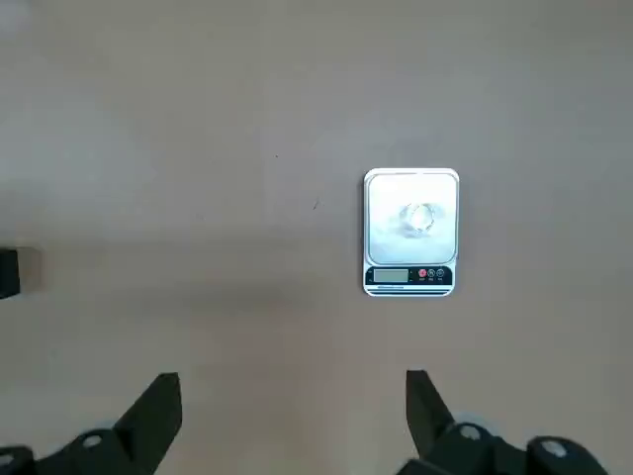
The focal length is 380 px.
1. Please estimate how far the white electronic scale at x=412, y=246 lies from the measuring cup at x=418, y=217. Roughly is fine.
It comes to 5 centimetres.
